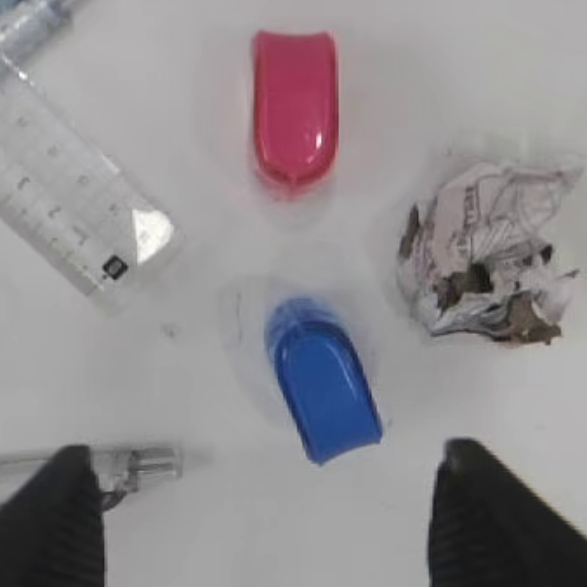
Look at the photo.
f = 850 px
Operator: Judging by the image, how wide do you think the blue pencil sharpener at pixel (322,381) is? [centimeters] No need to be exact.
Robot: 2 cm or so.
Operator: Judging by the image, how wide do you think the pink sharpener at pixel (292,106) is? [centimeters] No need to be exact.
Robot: 2 cm or so.
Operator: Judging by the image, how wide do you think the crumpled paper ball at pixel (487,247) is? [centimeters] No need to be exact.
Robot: 4 cm or so.
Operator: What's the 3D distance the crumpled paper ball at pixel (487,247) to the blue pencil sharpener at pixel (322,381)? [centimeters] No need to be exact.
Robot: 5 cm
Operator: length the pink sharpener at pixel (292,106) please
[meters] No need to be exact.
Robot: Best guess, 0.04 m.
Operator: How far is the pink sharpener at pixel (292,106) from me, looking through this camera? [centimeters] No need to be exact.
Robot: I'd estimate 18 cm.
